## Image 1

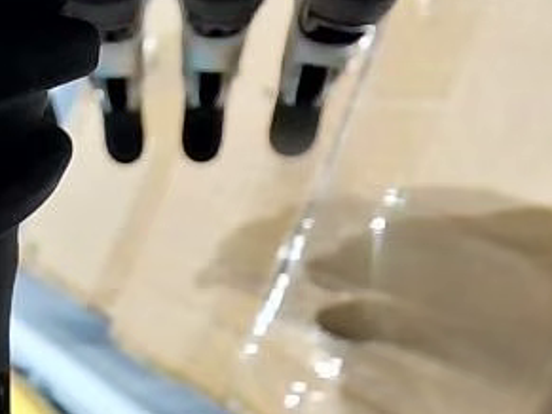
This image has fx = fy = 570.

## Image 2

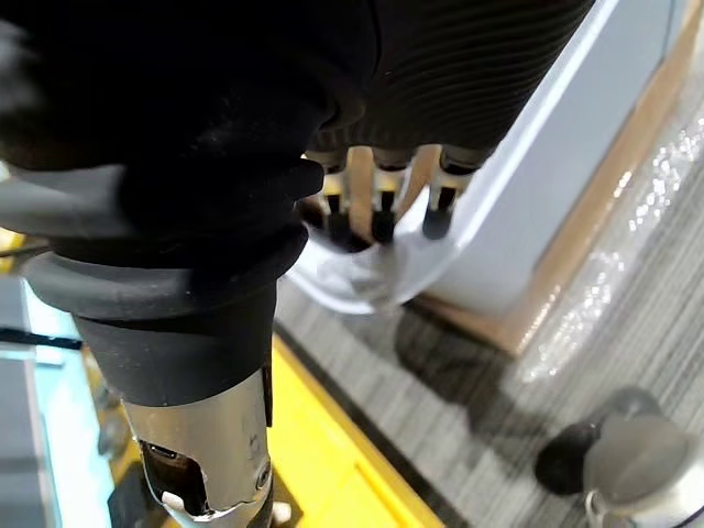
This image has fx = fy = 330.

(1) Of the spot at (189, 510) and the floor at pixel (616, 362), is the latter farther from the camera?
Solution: Yep
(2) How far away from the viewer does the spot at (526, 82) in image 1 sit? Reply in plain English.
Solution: From the lens, the spot at (526, 82) in image 1 is about 9.1 inches away.
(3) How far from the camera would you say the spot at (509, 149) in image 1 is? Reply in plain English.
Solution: The distance from the camera to the spot at (509, 149) in image 1 comes out to 8.9 inches.
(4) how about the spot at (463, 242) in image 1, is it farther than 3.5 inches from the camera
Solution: Yep
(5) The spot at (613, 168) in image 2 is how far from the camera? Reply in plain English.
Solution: From the lens, the spot at (613, 168) in image 2 is about 18.1 inches away.
